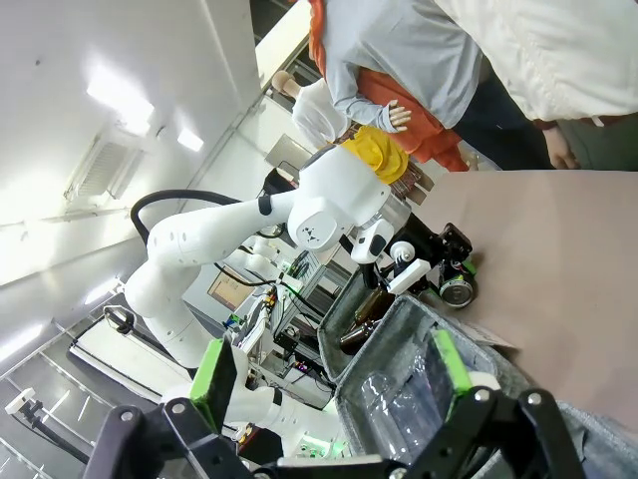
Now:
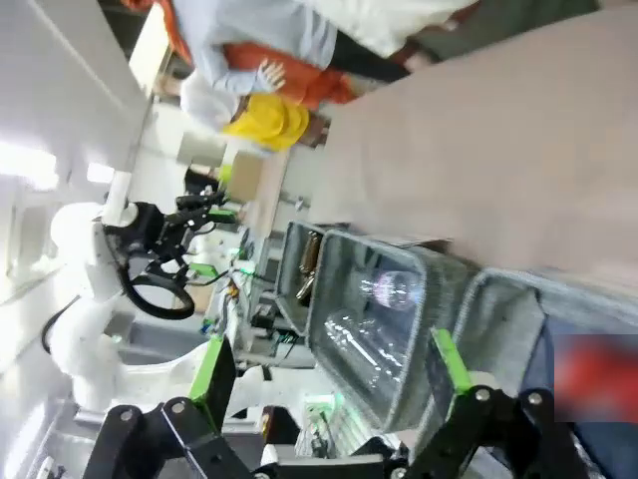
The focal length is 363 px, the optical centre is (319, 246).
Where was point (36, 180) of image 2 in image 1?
[129, 122]
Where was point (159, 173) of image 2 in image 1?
[244, 162]
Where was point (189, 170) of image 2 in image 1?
[275, 171]
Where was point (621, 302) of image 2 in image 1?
out of view
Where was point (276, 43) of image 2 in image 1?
[411, 86]
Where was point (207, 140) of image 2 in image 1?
[301, 150]
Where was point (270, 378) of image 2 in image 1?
[280, 403]
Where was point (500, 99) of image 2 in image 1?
[618, 230]
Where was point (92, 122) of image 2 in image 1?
[201, 89]
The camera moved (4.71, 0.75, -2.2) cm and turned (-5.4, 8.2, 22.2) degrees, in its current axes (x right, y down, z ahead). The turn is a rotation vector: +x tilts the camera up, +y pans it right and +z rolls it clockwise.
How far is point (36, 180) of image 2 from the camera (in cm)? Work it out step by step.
In image 1: (129, 122)
Lens distortion: too large to triangulate
Depth ≈ 212.9 cm
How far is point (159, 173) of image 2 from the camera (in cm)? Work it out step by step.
In image 1: (244, 162)
Lens distortion: too large to triangulate
Depth ≈ 468.9 cm
